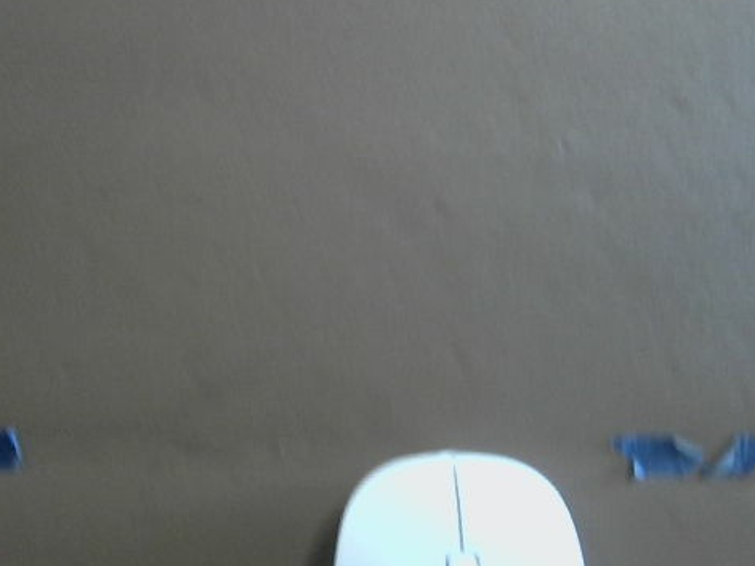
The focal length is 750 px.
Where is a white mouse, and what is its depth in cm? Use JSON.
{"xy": [459, 552], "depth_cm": 15.9}
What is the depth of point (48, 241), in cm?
18.1
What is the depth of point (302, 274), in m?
0.182
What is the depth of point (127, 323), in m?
0.180
